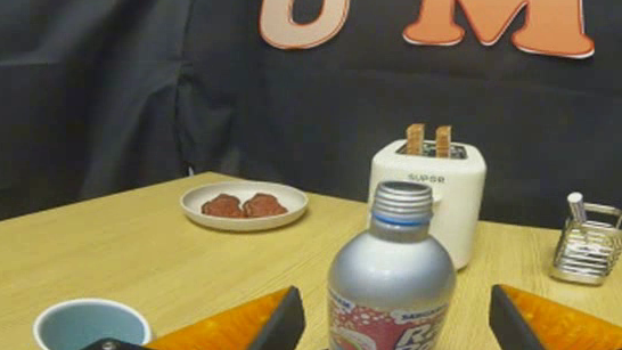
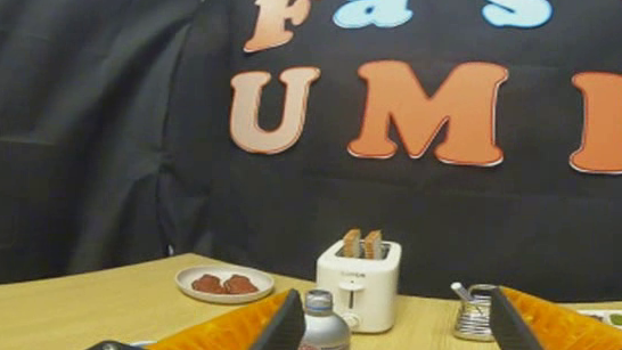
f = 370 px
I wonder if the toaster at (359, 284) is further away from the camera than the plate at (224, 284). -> No
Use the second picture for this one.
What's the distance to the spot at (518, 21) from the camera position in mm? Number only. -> 721
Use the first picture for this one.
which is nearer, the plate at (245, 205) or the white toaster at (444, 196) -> white toaster
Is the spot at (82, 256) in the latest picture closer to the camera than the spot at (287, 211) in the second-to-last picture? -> No
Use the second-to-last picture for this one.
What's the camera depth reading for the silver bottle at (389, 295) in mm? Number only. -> 173
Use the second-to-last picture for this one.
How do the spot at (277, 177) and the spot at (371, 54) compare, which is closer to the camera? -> spot at (371, 54)
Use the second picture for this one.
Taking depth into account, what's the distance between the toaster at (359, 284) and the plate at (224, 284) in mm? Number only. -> 360
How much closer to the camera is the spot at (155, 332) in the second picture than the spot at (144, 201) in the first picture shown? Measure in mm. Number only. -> 143
